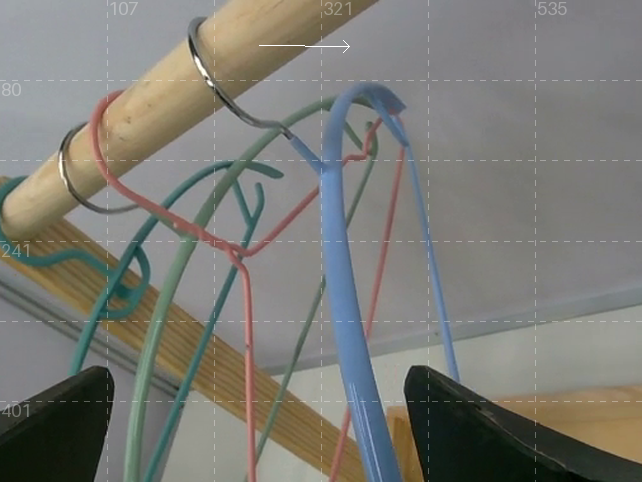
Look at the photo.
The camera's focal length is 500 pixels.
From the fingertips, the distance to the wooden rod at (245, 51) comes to 11.2cm.
